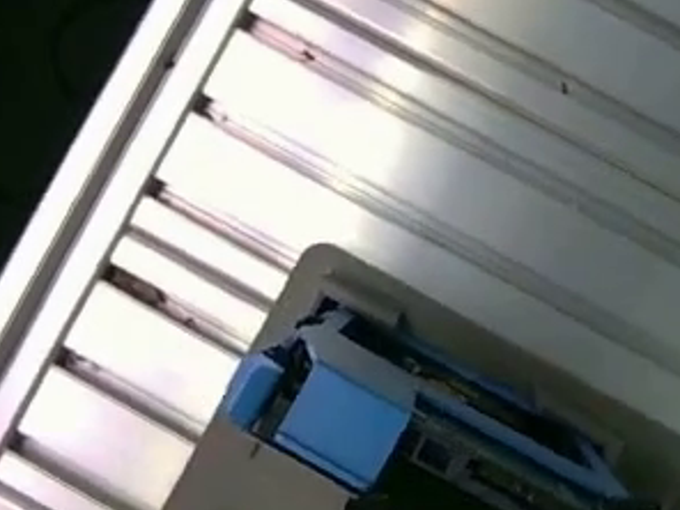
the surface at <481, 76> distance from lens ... 0.37 m
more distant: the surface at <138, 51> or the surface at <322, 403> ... The surface at <138, 51>
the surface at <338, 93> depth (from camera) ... 0.38 m
